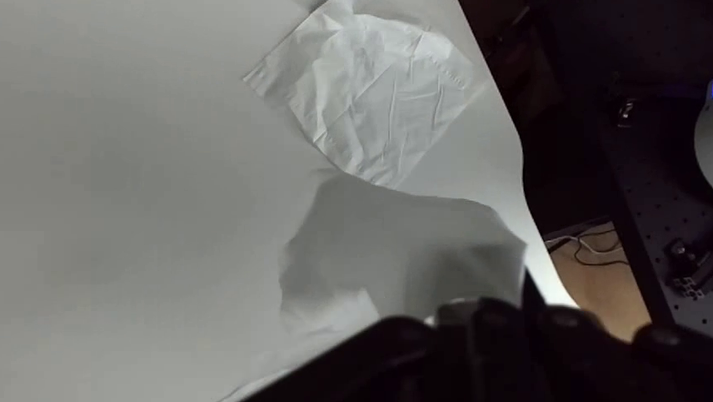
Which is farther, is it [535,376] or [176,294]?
[176,294]

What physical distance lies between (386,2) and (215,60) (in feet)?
0.715

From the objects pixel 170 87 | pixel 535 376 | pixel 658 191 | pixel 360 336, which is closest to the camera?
pixel 535 376

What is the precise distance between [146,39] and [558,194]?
620 millimetres

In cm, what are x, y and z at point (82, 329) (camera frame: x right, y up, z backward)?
(-26.5, -12.5, -60.4)

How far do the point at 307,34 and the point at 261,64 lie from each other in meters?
0.065

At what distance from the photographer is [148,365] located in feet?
1.997

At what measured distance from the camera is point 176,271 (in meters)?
0.633

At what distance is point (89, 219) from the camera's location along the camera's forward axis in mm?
627

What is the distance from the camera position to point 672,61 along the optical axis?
2.559 ft

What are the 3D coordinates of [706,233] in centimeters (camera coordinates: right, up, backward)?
(43.7, -4.0, -74.0)

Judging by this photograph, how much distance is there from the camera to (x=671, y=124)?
0.756 metres

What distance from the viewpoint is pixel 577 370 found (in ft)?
0.342

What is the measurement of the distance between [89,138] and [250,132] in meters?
0.161

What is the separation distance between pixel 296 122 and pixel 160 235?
0.623 ft

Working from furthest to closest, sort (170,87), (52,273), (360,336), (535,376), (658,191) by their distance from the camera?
(658,191), (170,87), (52,273), (360,336), (535,376)

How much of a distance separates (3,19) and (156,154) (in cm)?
20.1

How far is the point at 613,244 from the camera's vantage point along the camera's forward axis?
1.604 metres

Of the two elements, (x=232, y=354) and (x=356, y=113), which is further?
(x=356, y=113)

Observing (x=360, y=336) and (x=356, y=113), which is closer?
(x=360, y=336)

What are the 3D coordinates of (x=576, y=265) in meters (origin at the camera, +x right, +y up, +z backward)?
(0.581, -0.171, -1.576)

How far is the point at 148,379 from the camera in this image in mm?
606

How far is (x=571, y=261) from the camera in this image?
157.6cm
